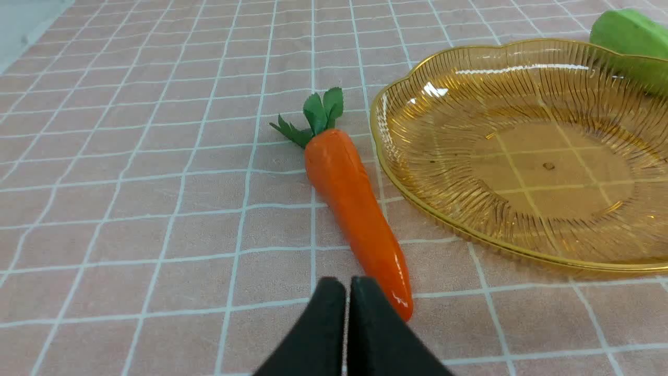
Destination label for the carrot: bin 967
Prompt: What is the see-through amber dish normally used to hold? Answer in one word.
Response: Food

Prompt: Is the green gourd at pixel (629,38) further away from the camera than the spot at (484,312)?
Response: Yes.

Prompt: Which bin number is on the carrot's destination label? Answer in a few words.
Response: Bin 967

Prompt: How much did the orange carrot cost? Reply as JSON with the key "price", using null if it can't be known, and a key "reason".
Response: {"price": null, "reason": "The price can't be told from the photo."}

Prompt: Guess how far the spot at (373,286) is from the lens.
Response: About 11 cm from the camera.

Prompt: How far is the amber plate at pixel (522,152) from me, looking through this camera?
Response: Roughly 33 cm from the viewpoint.

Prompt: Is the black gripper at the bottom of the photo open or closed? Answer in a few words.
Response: Closed, or very nearly closed.

